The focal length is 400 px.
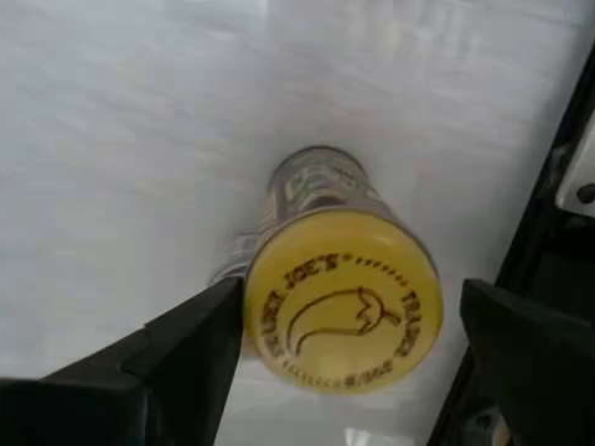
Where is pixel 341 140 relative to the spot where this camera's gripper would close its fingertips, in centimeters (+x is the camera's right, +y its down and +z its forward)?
(0.4, -5.7, 7.6)

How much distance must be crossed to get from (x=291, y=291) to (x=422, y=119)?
12.5 cm

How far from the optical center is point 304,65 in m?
0.172

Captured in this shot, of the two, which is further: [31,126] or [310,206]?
[31,126]

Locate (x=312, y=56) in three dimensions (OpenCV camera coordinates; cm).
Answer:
(0.7, -7.2, 17.1)

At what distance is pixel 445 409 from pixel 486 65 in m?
0.195

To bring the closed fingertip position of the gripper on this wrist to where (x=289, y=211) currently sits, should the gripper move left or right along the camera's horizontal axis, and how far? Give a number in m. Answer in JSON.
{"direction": "left", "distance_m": 0.019}

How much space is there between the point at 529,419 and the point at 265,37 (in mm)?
161

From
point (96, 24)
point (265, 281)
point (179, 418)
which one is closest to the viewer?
point (179, 418)

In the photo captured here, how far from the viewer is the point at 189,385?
0.235 feet

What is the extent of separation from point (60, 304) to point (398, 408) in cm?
20.0

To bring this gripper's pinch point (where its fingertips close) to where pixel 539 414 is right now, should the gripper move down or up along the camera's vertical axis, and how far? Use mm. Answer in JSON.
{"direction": "down", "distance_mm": 18}

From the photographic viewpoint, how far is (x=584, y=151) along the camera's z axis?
0.167m

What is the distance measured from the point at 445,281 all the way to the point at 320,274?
0.475 feet

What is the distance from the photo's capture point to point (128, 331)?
0.218 metres

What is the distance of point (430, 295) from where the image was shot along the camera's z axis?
9.1 centimetres

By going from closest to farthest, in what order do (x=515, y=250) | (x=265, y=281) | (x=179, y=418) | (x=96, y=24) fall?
(x=179, y=418) → (x=265, y=281) → (x=96, y=24) → (x=515, y=250)

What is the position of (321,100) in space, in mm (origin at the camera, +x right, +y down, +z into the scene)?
(11, -54, 177)

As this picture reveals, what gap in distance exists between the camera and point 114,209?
0.194m

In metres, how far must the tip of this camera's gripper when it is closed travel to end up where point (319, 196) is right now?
0.028

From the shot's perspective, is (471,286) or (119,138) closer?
(471,286)

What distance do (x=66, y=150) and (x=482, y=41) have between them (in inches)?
7.53

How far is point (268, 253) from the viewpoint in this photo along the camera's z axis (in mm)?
91

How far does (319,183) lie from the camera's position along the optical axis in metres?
0.127

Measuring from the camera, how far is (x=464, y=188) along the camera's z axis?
0.632 feet

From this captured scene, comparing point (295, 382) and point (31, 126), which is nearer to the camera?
point (295, 382)

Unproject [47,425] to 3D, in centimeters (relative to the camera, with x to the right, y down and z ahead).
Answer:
(-2.4, 2.0, 4.0)
